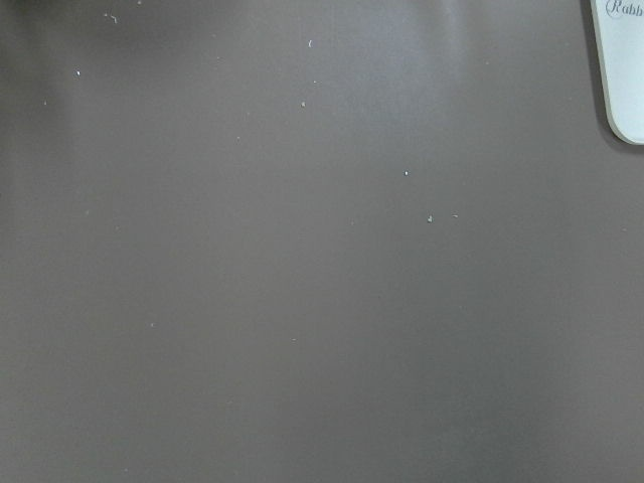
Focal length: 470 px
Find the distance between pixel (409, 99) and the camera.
About 45.0 cm
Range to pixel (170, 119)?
About 38.0 cm
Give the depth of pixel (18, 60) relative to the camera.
About 35.2 cm
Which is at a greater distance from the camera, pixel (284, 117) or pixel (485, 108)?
Pixel (485, 108)
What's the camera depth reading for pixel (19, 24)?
About 35.6 cm
